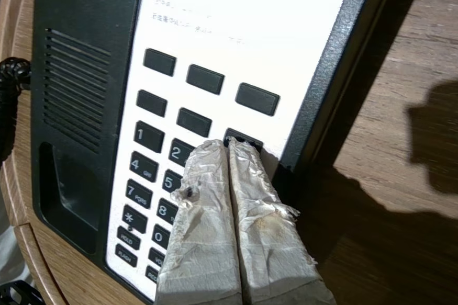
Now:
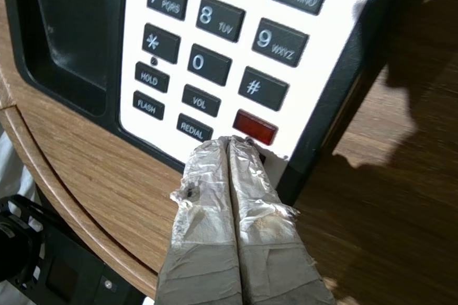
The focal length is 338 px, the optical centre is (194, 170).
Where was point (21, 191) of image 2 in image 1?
[22, 276]
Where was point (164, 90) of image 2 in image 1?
[137, 247]
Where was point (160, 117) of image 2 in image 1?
[134, 266]
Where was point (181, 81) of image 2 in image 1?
[149, 244]
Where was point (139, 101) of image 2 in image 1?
[119, 252]
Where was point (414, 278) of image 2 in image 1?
out of view
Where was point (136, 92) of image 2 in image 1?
[118, 245]
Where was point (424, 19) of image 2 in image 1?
[320, 210]
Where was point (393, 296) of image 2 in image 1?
out of view
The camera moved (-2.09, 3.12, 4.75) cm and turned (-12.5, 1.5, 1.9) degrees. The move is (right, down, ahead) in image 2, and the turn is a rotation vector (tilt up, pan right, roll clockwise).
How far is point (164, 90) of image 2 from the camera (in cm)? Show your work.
Same point in image 1: (137, 247)
Lens distortion: small
Without the rotation = (137, 247) rotated by (12.5, -1.5, -1.9) degrees = (131, 174)
Parallax in y = 174 - 90 = 84 px
Pixels from centre = 174 - 170 = 4 px
Depth = (focal length * move down - pixels from centre * move ahead) / parallax = (338 * 3.12 - 4 * 4.75) / 84 = (1054.56 - 19) / 84 = 1035.56 / 84 = 12.3 cm
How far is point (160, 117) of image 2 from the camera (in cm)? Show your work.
Same point in image 1: (134, 266)
Lens distortion: small
Without the rotation = (134, 266) rotated by (12.5, -1.5, -1.9) degrees = (129, 192)
Parallax in y = 192 - 117 = 75 px
Pixels from centre = 192 - 170 = 22 px
Depth = (focal length * move down - pixels from centre * move ahead) / parallax = (338 * 3.12 - 22 * 4.75) / 75 = (1054.56 - 104.5) / 75 = 950.06 / 75 = 12.7 cm
